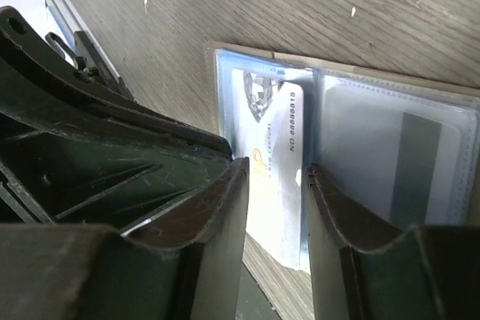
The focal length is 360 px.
Query: From the wrist camera view, how far is the white credit card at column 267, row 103 from the fingertips? No need to be exact.
Result: Approximately 27 millimeters.
